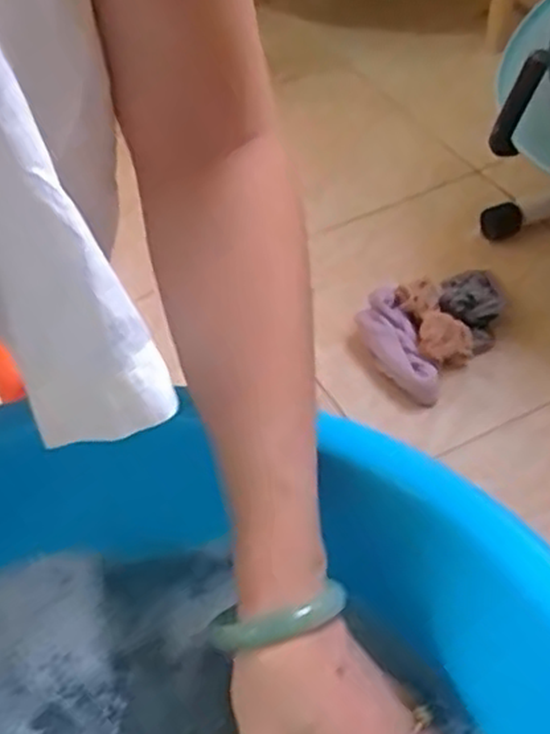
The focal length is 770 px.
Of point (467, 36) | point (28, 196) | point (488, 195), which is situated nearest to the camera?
point (28, 196)

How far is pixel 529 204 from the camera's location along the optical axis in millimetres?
802

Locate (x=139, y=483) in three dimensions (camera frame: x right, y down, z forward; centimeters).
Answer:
(-8.5, 7.3, 47.9)

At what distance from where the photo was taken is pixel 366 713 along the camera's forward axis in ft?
1.129

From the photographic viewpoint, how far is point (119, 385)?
30.0 cm

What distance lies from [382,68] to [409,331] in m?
0.539

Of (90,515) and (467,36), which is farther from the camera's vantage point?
(467,36)

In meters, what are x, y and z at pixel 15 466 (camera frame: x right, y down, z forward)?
(-0.163, 0.063, 0.481)

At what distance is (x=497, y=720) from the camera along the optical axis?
1.219ft

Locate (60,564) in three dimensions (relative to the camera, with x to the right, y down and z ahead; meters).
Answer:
(-0.131, 0.120, 0.464)

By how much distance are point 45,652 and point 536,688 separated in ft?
0.876

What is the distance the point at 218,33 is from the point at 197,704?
0.327 metres

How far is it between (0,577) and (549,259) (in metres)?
0.559

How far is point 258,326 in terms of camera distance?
35.5 centimetres

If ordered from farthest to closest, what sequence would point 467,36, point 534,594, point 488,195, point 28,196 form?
1. point 467,36
2. point 488,195
3. point 534,594
4. point 28,196

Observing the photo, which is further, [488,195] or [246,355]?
[488,195]

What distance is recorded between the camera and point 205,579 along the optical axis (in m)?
0.455

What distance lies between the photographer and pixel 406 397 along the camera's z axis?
0.638 metres

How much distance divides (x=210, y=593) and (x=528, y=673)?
188 millimetres

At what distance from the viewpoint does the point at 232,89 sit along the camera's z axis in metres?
0.323

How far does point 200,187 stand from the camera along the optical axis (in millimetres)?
344

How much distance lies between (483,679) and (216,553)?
0.561 ft

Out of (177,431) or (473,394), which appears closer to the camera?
(177,431)
